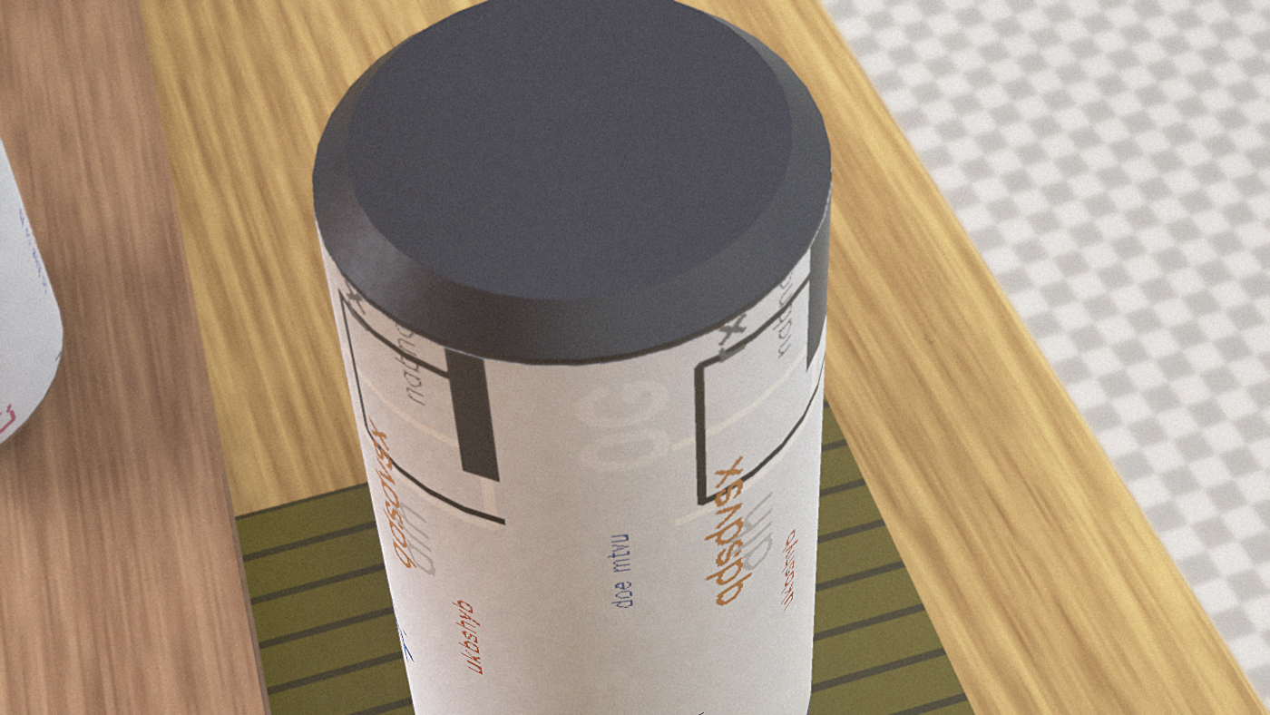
- Point (993, 2) or point (754, 537), which one's closer?
- Point (754, 537).
- Point (647, 646) or point (133, 377), which one's closer?
- Point (647, 646).
- Point (411, 509) or point (819, 667), which one's closer?
- Point (411, 509).
